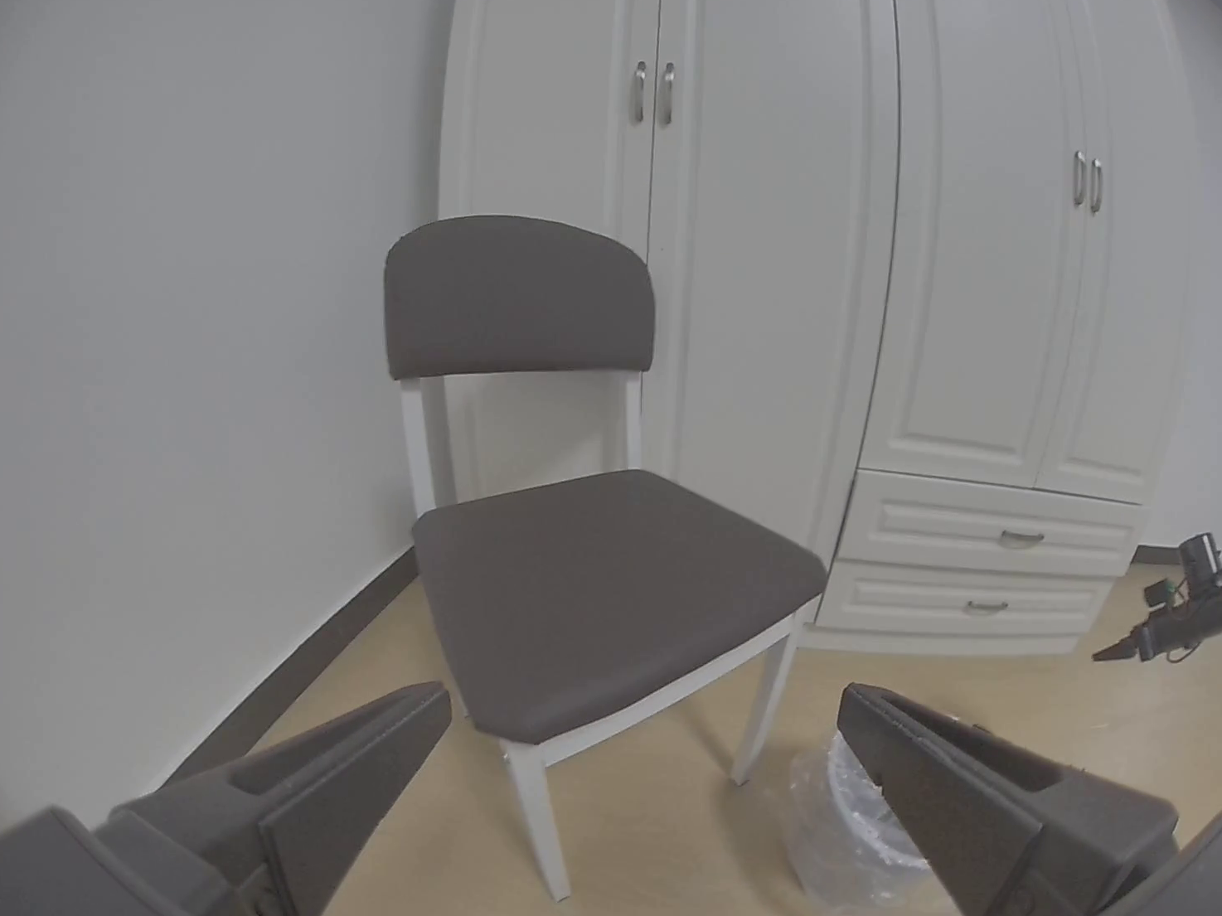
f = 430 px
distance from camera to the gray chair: 35.2 cm.
